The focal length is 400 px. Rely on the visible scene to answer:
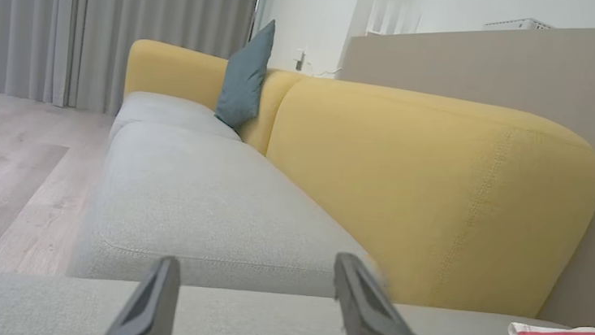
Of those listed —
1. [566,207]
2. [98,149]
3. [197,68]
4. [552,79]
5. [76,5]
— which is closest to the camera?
[566,207]

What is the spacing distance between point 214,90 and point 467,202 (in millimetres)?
2362

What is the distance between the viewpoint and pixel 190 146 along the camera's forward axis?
47.28 inches

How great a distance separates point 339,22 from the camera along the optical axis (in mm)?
2065

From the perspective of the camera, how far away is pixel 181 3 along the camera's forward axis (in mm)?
3483

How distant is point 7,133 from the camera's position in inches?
81.55

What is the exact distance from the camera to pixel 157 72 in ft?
8.959

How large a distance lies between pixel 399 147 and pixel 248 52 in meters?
1.304

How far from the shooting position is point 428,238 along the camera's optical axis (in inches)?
29.49

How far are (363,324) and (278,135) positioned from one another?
1.545m

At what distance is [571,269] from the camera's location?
818 millimetres

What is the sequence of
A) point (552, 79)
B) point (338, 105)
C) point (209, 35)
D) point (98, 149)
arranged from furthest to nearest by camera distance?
point (209, 35) > point (98, 149) > point (338, 105) > point (552, 79)

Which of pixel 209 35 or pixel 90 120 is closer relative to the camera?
pixel 90 120

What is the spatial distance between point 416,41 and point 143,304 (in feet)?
5.080

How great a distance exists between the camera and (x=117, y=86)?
343.5 cm

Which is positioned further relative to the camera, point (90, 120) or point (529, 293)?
point (90, 120)

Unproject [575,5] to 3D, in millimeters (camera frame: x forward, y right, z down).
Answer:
(1270, 787, -455)

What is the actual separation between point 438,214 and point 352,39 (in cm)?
137.3

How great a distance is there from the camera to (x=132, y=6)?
335.7 centimetres

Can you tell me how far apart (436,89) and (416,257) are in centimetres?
73.3

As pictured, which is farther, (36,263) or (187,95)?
(187,95)

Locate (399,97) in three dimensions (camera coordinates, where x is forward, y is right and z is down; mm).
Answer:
(1026, 243, -163)

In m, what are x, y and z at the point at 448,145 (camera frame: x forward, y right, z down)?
(0.776, 0.275, -0.036)
